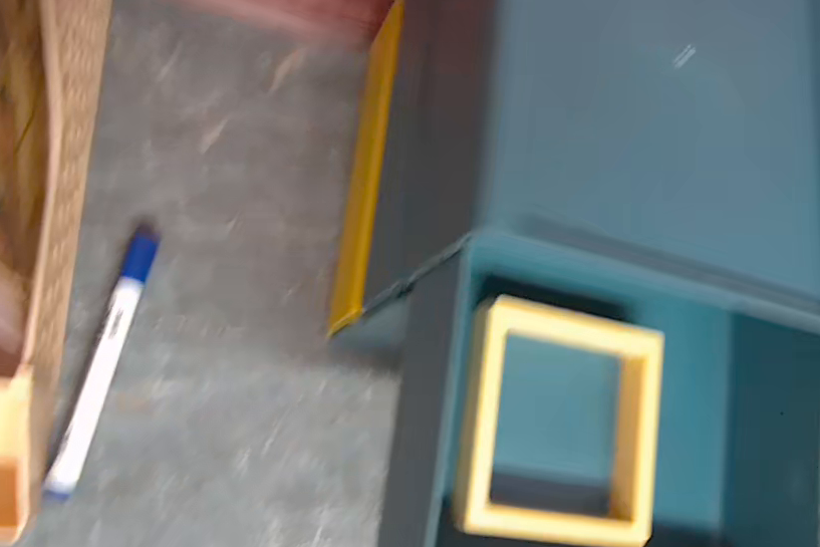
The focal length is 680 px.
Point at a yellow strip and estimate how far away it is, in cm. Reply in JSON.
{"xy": [356, 293], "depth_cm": 37.9}
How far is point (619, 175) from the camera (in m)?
0.268
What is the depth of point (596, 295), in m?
0.337
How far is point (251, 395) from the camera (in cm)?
42.1
